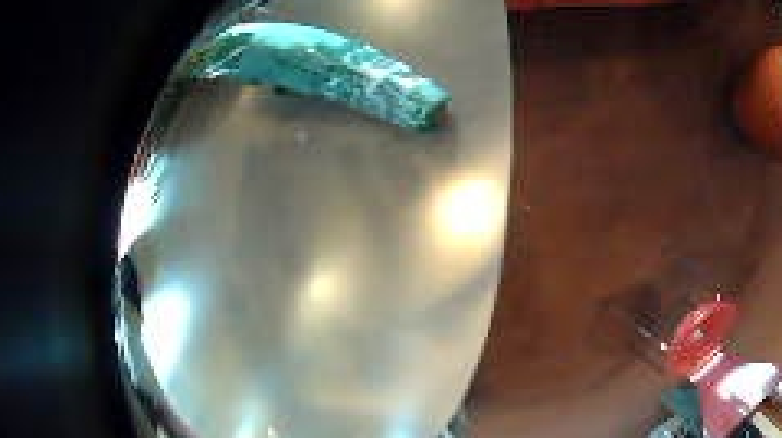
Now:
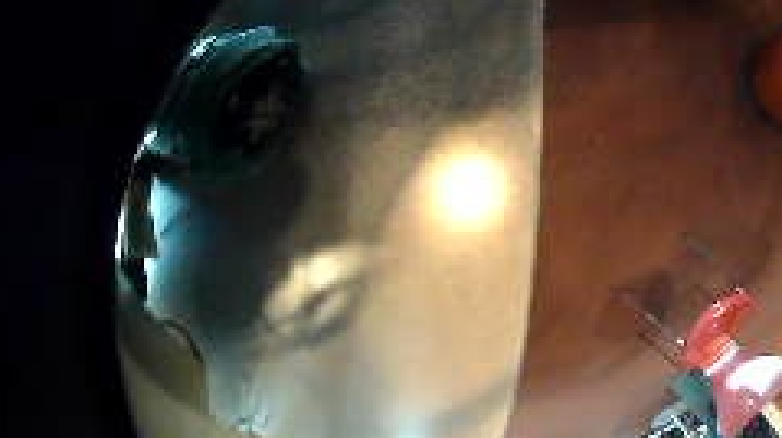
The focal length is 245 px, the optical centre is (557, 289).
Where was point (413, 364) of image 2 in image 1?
[446, 252]
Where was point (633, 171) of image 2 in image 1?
[617, 192]
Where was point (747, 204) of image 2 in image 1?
[730, 221]
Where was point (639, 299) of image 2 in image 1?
[627, 312]
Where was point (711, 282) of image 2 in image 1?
[698, 296]
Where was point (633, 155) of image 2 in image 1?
[617, 177]
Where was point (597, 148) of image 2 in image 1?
[584, 172]
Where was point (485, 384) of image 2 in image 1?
[478, 270]
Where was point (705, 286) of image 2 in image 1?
[692, 299]
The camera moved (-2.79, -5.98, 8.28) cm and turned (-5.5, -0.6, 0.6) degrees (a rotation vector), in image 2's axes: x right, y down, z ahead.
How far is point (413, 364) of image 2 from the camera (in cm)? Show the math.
Same point in image 1: (446, 252)
Lens distortion: too large to triangulate
Depth by eye ~ 6.4 cm
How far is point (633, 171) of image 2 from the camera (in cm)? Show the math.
Same point in image 1: (617, 192)
Lens distortion: too large to triangulate
Depth by eye ~ 87.9 cm
